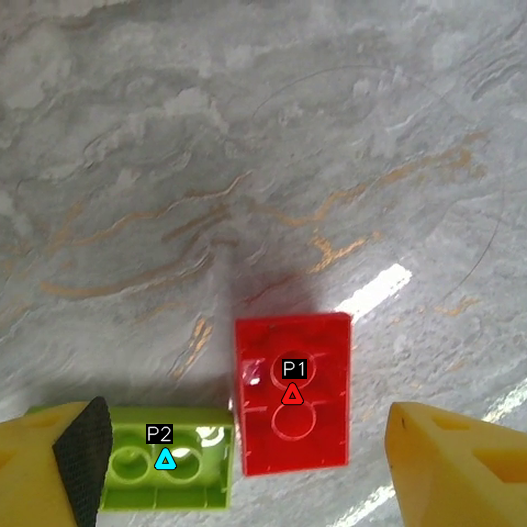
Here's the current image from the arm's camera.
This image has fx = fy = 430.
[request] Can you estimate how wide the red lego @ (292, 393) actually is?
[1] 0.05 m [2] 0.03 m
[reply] [2] 0.03 m
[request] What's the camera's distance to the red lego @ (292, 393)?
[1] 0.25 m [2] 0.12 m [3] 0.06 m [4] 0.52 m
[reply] [2] 0.12 m
